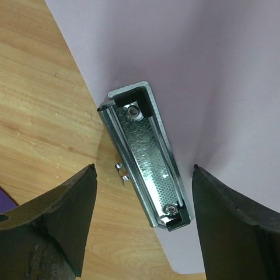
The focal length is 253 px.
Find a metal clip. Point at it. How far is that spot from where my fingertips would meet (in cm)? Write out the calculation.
Where the fingertips would meet: at (143, 172), depth ≈ 14.9 cm
Metal clip: at (145, 154), depth ≈ 14.1 cm
Forward = object depth − fingertip depth = 14.1 − 14.9 = -0.8 cm
Right of the fingertips ≈ 0.1 cm
Down from the fingertips ≈ -1.1 cm
Distance = √(forward² + right² + down²) = √((-0.8)² + 0.1² + (-1.1)²) = 1.4 cm
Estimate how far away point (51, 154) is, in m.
0.158
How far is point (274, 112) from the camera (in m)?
0.129
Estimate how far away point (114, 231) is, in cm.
18.7
